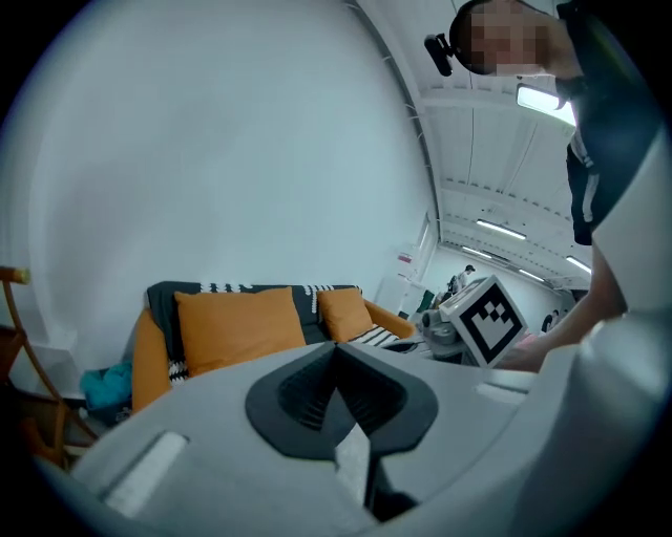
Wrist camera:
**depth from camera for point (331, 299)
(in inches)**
Estimated at 44 inches.

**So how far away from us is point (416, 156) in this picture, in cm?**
I'd estimate 184 centimetres.

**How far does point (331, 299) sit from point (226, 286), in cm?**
I get 68 centimetres.

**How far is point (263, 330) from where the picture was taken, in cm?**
It's roughly 59 centimetres from the lens.

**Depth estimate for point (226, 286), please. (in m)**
I'd estimate 0.64 metres.

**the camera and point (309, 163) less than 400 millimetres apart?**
No

